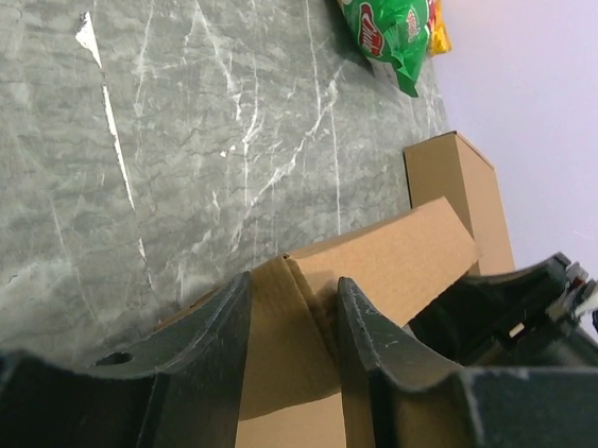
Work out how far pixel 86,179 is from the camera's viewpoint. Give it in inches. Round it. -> 7 in
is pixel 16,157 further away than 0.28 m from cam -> nope
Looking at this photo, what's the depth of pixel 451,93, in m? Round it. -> 0.71 m
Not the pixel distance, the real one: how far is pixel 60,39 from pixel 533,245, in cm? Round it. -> 69 cm
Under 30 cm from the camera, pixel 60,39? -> yep
